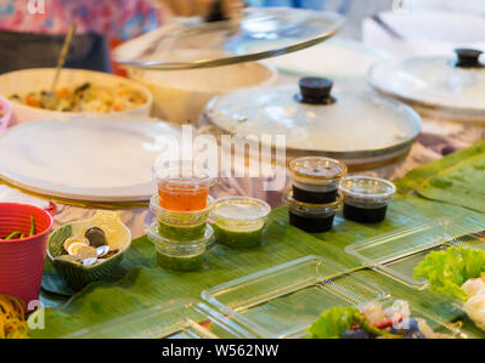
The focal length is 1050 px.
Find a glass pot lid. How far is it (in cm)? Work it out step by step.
Pixel: (229, 39)
Edge pixels: (114, 56), (343, 22)
Span in pixels = √((343 − 114)² + (56 − 22)²) = 232 px
Actual span ≈ 31.2 cm
Depth = focal length × actual span ÷ span in pixels = 1050 × 31.2 ÷ 232 = 141.2 cm
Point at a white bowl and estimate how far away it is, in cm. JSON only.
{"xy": [65, 80], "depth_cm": 191.4}
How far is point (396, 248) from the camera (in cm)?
143.8
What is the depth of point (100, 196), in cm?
141.6
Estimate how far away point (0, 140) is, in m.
1.55
